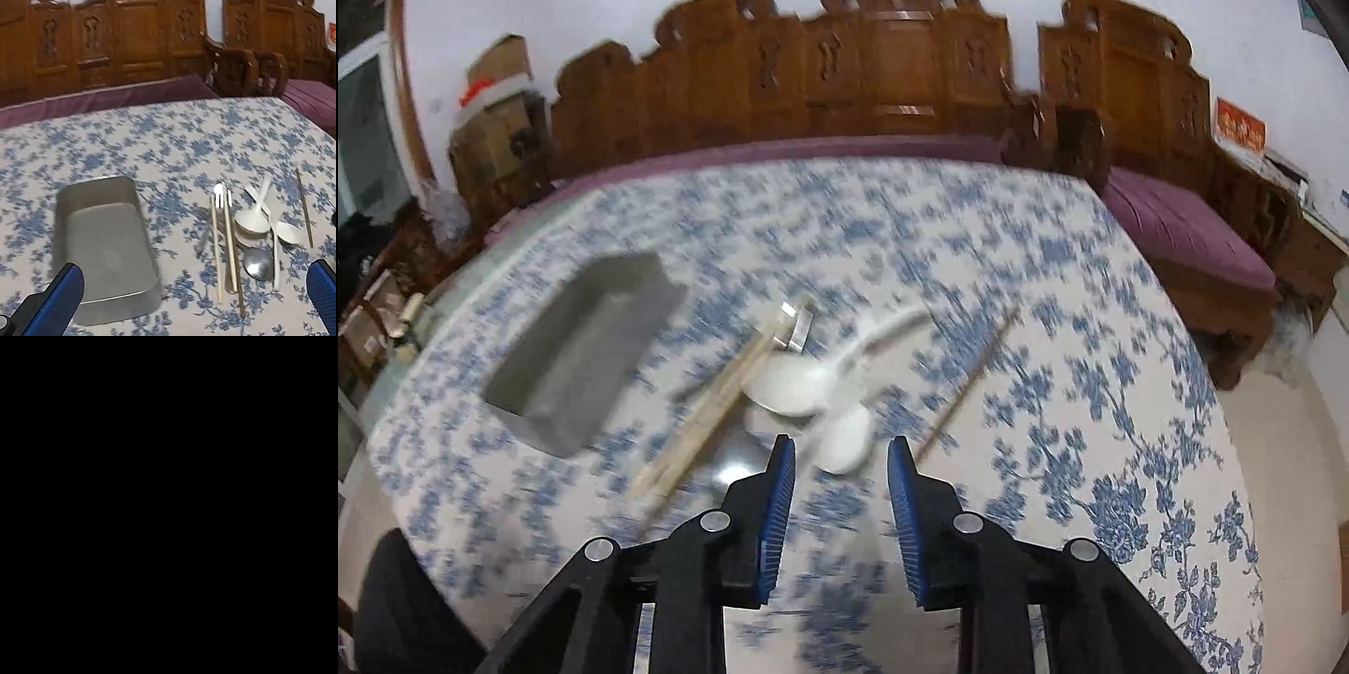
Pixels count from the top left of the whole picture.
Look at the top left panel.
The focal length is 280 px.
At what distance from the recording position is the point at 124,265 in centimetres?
34.4

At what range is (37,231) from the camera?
397 millimetres

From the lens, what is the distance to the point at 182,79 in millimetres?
1343

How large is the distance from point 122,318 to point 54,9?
1.433 meters

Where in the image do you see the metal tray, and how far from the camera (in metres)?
[106,240], 0.379 metres

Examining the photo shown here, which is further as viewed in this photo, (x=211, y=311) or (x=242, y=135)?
(x=242, y=135)

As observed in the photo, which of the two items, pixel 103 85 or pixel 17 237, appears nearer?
pixel 17 237

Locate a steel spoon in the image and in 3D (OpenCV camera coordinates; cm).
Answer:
[258,262], at (11.9, 12.5, 33.6)

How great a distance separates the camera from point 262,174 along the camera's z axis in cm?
50.5

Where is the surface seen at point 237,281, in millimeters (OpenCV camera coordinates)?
(86, 142, 313)

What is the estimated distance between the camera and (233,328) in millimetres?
263

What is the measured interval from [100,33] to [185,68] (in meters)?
0.483

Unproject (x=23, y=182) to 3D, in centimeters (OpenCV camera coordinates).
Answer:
(-29.5, 2.6, 50.5)

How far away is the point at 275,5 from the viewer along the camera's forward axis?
1.316m

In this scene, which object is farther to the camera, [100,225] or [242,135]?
[242,135]

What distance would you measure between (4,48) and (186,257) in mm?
1430

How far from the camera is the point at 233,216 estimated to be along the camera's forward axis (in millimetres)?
404

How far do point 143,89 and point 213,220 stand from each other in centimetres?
97.5

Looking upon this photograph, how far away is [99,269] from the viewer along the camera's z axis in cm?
33.7
